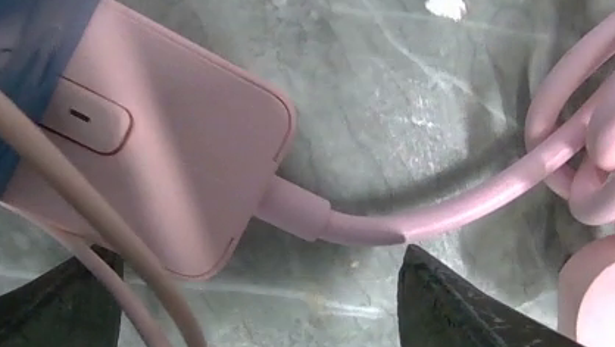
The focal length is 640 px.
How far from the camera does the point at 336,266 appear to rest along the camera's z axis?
16.5 cm

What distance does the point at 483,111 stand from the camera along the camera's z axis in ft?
0.54

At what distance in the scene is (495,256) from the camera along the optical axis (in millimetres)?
173

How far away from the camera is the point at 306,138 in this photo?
0.512ft

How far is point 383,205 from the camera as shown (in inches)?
6.43

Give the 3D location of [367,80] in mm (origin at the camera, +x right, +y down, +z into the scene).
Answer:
(14, -23, 156)

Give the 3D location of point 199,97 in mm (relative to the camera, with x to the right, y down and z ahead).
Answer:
(-22, -15, 127)

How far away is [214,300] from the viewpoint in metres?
0.16

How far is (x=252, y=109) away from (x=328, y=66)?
3.2 cm

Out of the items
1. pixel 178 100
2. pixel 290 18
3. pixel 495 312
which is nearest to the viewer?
pixel 495 312

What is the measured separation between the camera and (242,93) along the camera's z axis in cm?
12.8

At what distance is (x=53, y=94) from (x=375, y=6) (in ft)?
0.25

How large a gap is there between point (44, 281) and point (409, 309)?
7.3 centimetres

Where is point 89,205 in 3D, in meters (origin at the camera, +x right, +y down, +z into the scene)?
(-0.030, 0.004, 0.086)

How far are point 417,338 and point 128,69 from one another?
78 mm

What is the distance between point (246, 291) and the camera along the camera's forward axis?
0.530 feet

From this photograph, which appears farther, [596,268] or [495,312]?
[596,268]

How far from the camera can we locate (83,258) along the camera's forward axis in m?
0.13

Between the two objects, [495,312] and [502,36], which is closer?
[495,312]

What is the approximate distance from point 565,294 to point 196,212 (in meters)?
0.09

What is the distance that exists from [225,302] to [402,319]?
0.05m

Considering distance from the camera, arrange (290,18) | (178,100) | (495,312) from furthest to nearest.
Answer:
(290,18), (178,100), (495,312)

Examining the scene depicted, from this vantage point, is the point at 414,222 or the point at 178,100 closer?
the point at 178,100
